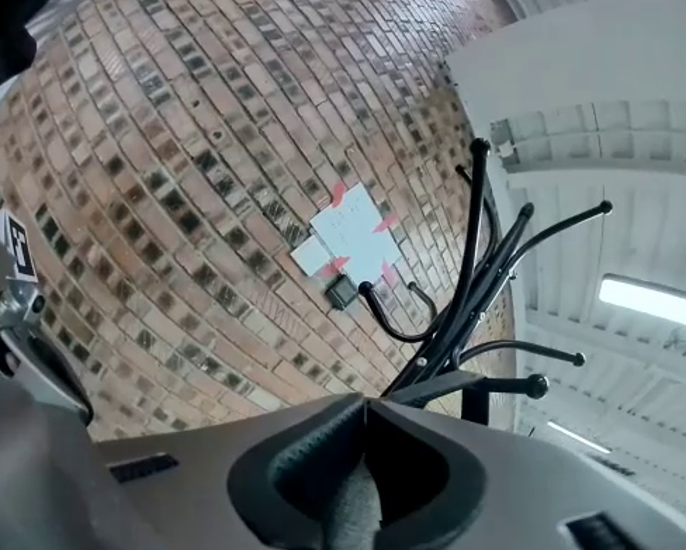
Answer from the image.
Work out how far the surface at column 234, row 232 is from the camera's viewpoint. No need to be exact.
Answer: about 0.51 metres
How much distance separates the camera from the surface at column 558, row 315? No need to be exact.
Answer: about 1.38 metres
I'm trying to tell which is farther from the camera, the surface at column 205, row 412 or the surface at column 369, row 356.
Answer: the surface at column 369, row 356
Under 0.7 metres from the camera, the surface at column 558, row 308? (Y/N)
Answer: N
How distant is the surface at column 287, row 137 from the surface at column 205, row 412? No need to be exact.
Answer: about 0.82 metres
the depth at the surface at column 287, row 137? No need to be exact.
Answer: about 0.52 metres
